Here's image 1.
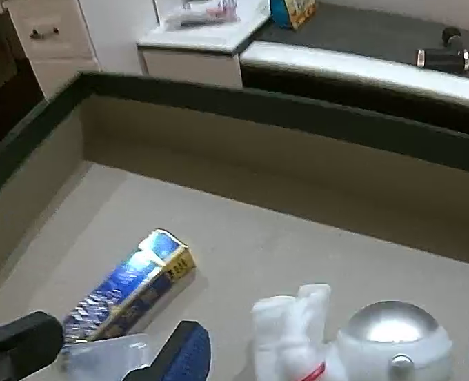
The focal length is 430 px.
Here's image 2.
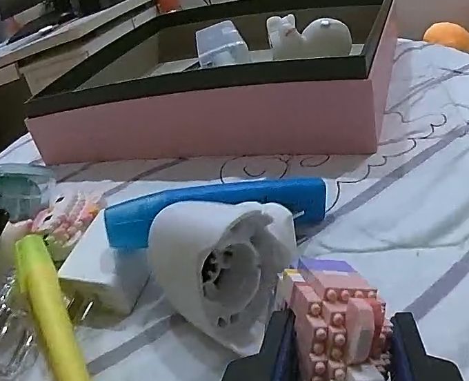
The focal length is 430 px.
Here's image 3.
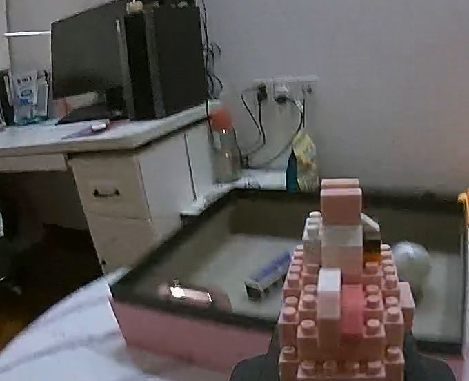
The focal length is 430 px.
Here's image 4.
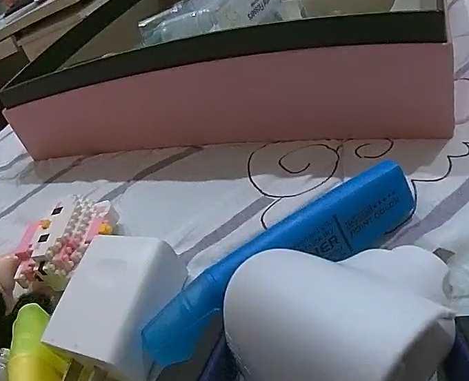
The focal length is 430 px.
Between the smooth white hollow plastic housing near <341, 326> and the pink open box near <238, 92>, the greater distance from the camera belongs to the pink open box.
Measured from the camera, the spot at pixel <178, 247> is 17.0 centimeters away.
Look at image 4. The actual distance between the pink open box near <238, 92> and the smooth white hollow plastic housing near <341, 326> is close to 13.4 centimeters.
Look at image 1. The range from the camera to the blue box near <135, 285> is 18.4 centimeters.
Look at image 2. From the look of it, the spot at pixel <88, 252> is 19.5 centimeters from the camera.
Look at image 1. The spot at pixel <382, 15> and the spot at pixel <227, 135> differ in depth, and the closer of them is the spot at pixel <227, 135>.
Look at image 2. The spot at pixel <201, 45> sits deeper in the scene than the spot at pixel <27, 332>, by 11.0 centimeters.
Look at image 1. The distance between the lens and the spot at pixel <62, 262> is 22.5 centimeters.
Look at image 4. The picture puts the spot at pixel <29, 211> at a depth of 23.5 centimeters.
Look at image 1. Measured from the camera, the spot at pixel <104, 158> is 27.3 centimeters away.
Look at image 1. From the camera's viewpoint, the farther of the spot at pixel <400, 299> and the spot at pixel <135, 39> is the spot at pixel <135, 39>.
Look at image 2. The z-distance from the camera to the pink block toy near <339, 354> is 9.5 centimeters.
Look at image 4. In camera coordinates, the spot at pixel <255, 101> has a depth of 19.0 centimeters.
